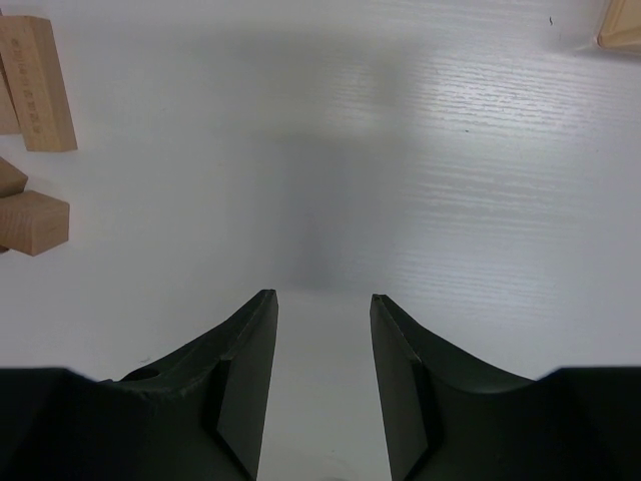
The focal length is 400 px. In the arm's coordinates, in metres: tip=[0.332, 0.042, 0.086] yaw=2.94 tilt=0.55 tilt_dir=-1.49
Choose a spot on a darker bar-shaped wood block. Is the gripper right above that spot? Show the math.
Darker bar-shaped wood block: pixel (34, 219)
Going straight down, the gripper lands at: (349, 227)
Error right in the picture ≈ -0.196 m
Error up in the picture ≈ 0.005 m
Picture right, in the arm's axes = (cos(yaw), sin(yaw)) = (cos(2.94), sin(2.94)) = (-0.980, 0.200)
Picture up, in the arm's axes = (-sin(yaw), cos(yaw)) = (-0.200, -0.980)
Move = error right · picture right + error up · picture up = -0.196 · (-0.980, 0.200) + 0.005 · (-0.200, -0.980) = (0.191, -0.044) m
Target = tip + move = (0.332, 0.042) + (0.191, -0.044) = (0.523, -0.002) m
Distance to move = √(0.191² + (-0.044)²) = 0.196 m
Lined up (within 0.02 m)? 0.196 ≥ 0.02, so no
